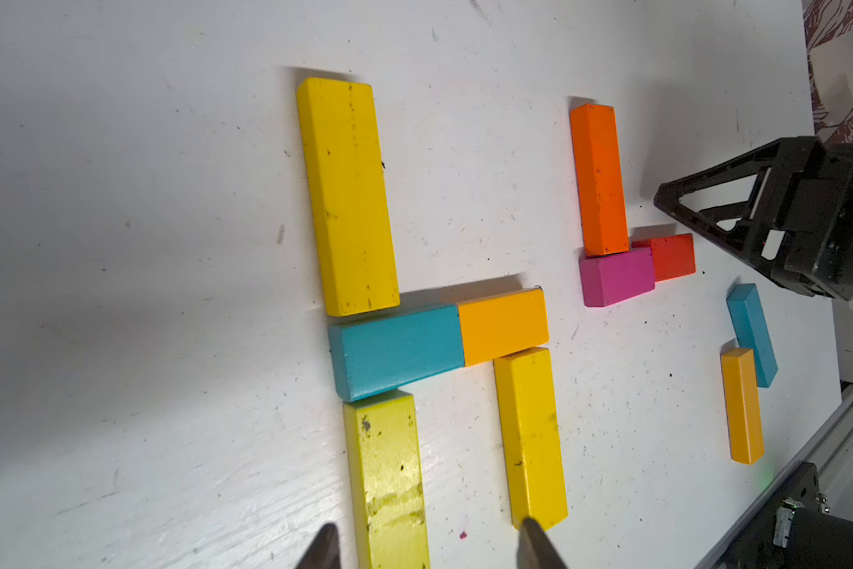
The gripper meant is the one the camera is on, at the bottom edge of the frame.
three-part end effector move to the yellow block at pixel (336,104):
0.036 m to the left; 0.074 m up; 0.127 m forward
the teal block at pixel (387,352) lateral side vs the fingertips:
left
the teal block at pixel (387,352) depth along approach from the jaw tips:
0.092 m
